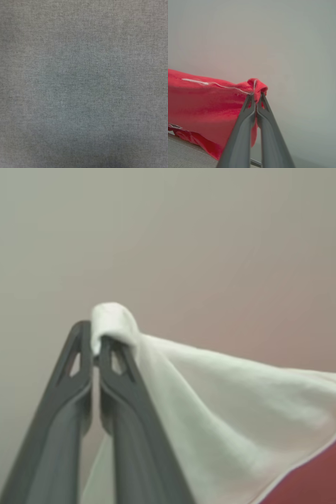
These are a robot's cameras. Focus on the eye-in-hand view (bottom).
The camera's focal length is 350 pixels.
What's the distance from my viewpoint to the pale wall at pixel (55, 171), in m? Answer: 0.230 metres
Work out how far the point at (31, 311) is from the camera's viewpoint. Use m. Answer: 0.267 metres
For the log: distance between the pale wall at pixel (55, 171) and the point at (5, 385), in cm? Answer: 18.5 centimetres
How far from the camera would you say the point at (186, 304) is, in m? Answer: 0.310 metres
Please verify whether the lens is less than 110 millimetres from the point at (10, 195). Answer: no
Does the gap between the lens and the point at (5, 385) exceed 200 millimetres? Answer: yes
